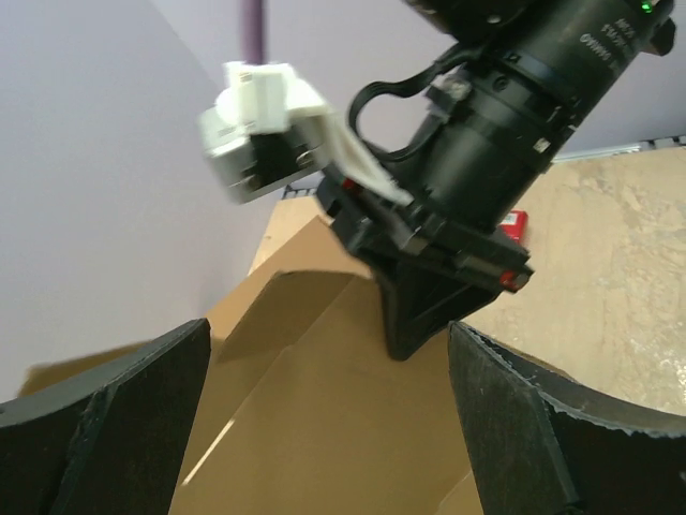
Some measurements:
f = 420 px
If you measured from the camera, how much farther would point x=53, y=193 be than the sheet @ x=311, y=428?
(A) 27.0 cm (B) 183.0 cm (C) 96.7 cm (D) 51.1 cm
(A) 27.0 cm
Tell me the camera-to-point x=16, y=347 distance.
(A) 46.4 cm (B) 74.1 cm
(A) 46.4 cm
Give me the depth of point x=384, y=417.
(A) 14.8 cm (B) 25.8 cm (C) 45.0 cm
(B) 25.8 cm
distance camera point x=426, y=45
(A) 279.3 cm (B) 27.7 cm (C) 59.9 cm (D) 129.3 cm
(C) 59.9 cm
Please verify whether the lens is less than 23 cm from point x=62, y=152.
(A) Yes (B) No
(B) No
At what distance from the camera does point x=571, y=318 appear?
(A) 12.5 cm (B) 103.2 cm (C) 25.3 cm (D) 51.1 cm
(D) 51.1 cm
